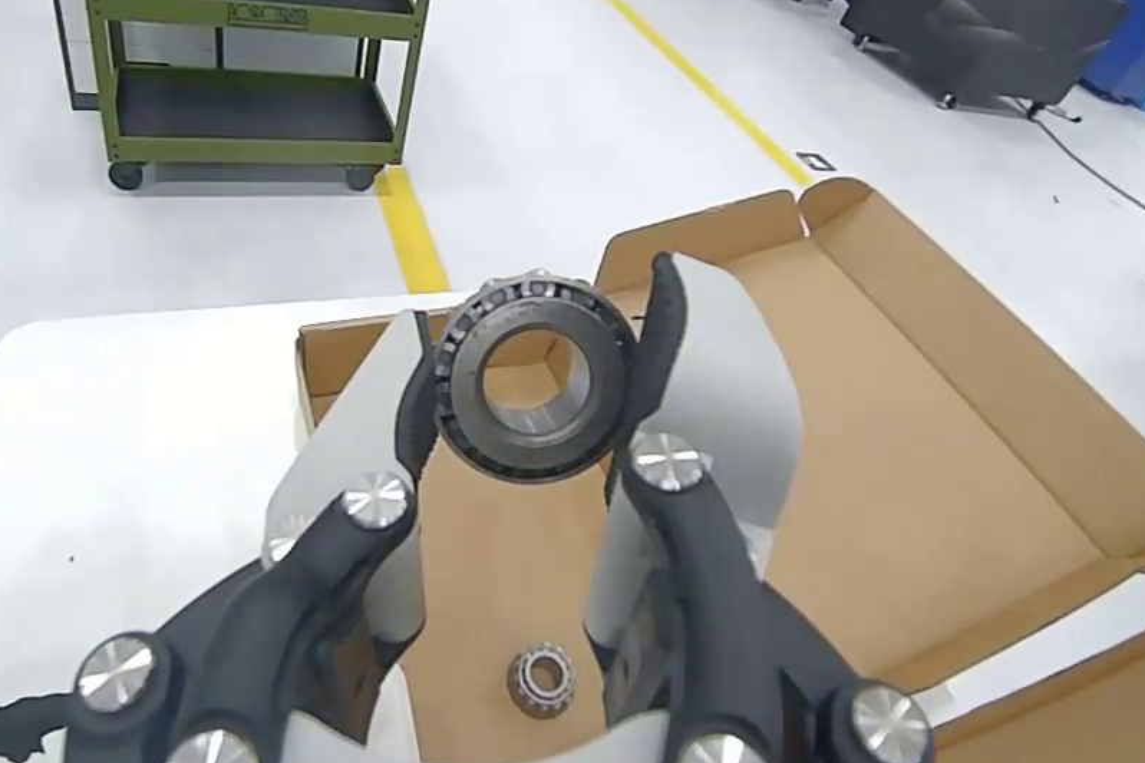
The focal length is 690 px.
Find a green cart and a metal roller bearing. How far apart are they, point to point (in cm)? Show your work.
Green cart: pixel (159, 114), depth ≈ 150.1 cm
Metal roller bearing: pixel (555, 439), depth ≈ 12.7 cm
Offset across the image ≈ 89.1 cm
Depth offset = 150.1 - 12.7 = 137.4 cm
Distance = √(offset across the image² + depth offset²) = √(89.1² + 137.4²) = 163.8 cm
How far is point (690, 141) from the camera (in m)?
2.186
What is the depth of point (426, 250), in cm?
154.4
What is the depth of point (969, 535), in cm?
39.5
